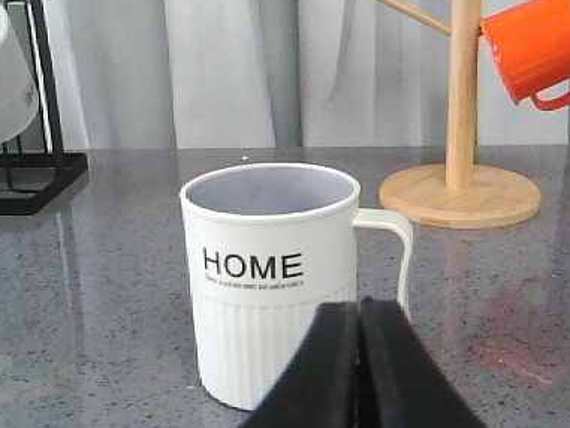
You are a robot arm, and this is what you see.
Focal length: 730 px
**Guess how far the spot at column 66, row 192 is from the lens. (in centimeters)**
The spot at column 66, row 192 sits about 65.6 cm away.

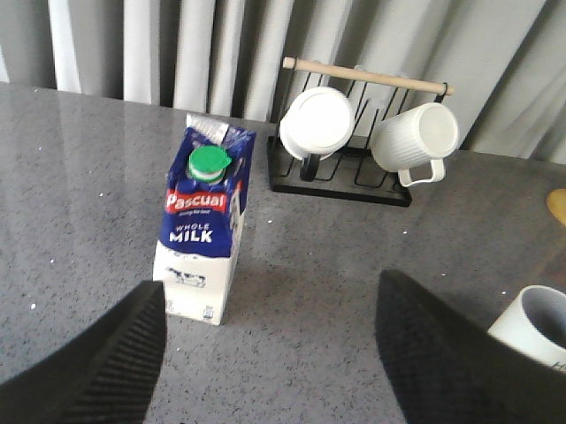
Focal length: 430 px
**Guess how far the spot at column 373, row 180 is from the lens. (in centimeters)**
The spot at column 373, row 180 sits about 72.2 cm away.

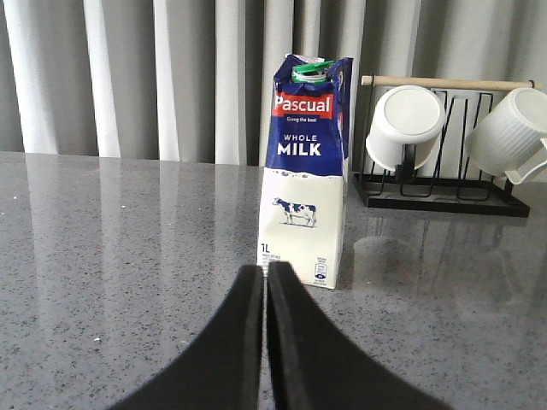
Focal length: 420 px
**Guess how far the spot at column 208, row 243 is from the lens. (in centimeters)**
The spot at column 208, row 243 sits about 46.3 cm away.

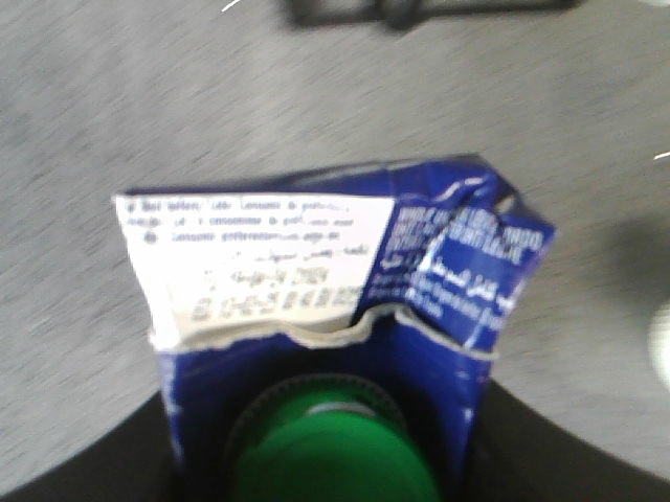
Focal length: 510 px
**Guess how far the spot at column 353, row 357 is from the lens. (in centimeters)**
The spot at column 353, row 357 sits about 8.2 cm away.

